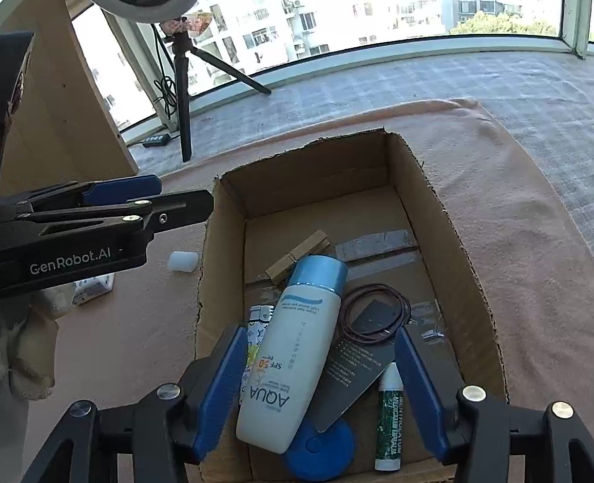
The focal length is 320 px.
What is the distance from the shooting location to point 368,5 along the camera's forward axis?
449mm

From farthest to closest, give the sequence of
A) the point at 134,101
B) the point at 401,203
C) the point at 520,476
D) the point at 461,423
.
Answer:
the point at 134,101, the point at 401,203, the point at 520,476, the point at 461,423

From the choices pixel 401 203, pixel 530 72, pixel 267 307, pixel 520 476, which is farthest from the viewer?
pixel 530 72

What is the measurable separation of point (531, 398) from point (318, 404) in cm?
15.0

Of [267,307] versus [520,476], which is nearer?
[520,476]

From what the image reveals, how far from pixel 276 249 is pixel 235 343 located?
0.189 meters

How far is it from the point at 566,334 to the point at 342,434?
7.19 inches

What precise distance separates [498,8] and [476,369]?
0.683 m

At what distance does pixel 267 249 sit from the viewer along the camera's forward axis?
0.960 feet

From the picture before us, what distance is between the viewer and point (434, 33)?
0.481 m

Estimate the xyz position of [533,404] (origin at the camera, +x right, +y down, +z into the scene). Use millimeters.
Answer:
(160, 112, 150)

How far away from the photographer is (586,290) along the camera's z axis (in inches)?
7.00

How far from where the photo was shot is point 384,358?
187 mm

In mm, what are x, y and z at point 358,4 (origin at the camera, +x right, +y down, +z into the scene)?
(101, -431, 449)

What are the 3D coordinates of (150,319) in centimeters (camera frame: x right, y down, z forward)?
(-15.0, 7.8, 29.0)

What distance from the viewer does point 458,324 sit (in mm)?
182

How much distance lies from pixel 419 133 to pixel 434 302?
22.0 cm

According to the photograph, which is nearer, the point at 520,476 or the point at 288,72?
the point at 520,476

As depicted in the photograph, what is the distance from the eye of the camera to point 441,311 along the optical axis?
0.212m

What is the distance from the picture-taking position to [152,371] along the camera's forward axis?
254 mm

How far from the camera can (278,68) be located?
1.761 feet

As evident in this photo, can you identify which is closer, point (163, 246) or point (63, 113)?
point (163, 246)

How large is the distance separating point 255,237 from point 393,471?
233 mm
